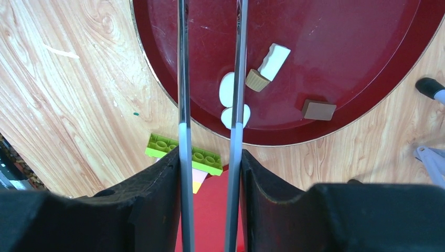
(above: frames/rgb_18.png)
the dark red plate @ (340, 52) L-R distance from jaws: Right: 5.6 inches
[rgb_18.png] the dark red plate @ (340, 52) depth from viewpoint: 10.0 inches
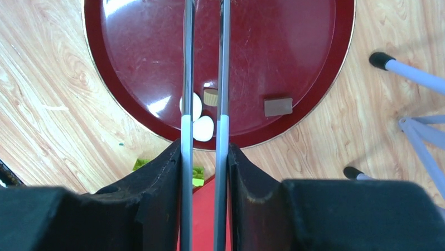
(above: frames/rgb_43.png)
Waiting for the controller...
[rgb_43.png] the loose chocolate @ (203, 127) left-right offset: Left: 0.4 inches
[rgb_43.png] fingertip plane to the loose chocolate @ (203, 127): 4.0 inches
